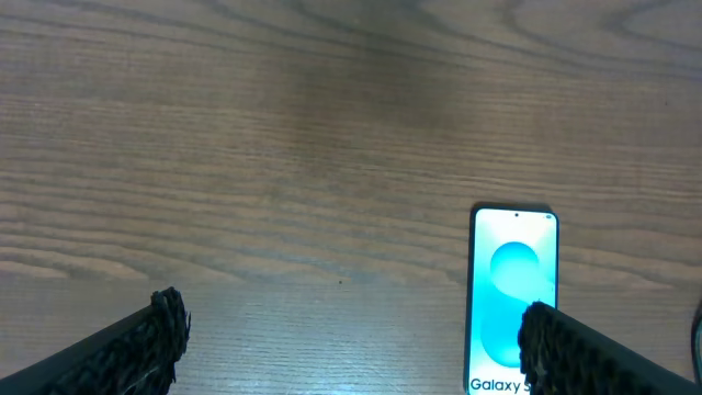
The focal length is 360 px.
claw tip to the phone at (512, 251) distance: 9.6 in
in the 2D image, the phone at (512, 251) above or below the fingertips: above
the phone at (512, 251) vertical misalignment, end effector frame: 3.9 in down
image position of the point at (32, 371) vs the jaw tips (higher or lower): lower
